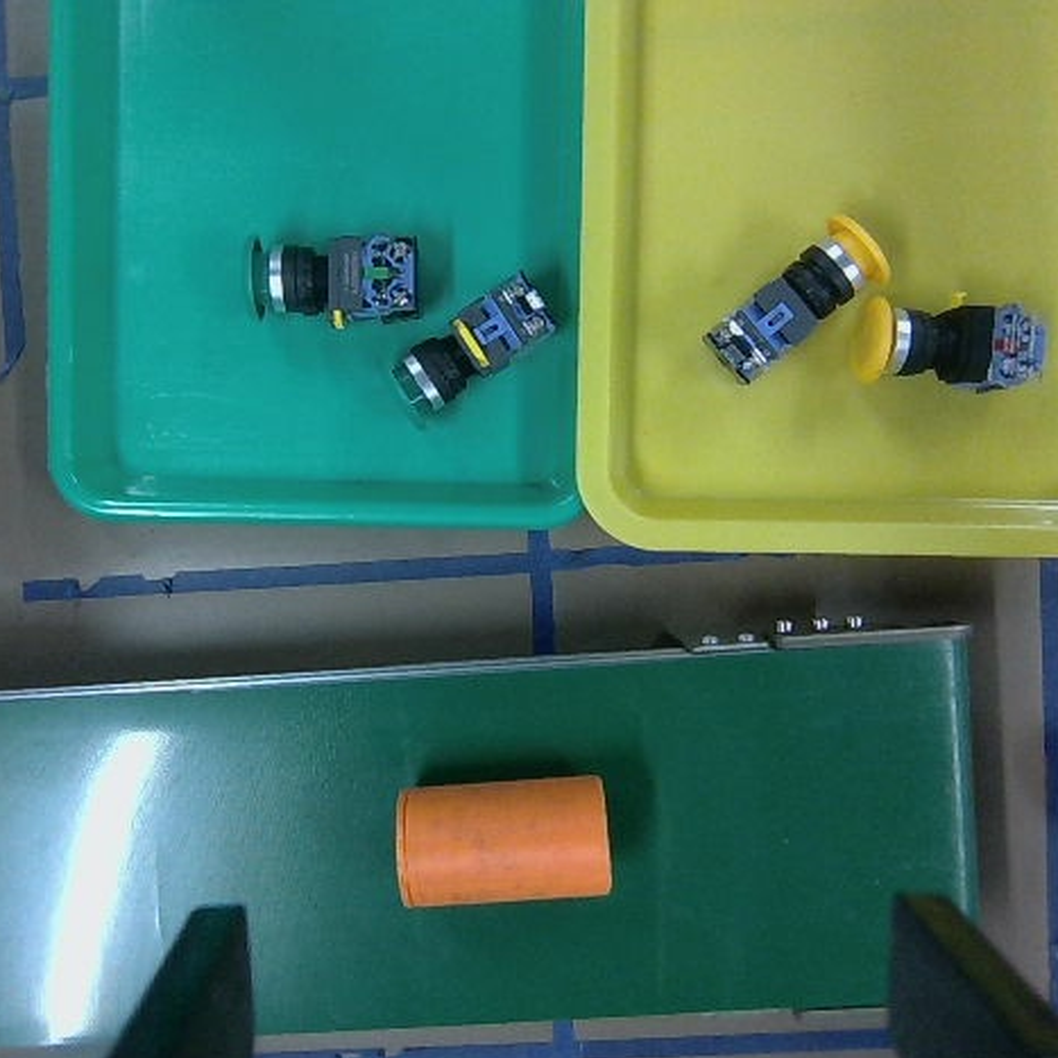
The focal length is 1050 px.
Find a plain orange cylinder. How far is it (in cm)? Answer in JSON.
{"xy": [492, 839], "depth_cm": 41.0}
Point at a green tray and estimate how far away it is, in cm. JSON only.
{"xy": [216, 125], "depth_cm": 49.2}
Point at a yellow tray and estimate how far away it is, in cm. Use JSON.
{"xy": [1011, 141], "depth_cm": 48.0}
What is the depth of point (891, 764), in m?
0.427
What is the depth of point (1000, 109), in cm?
47.9
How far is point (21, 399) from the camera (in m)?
0.504
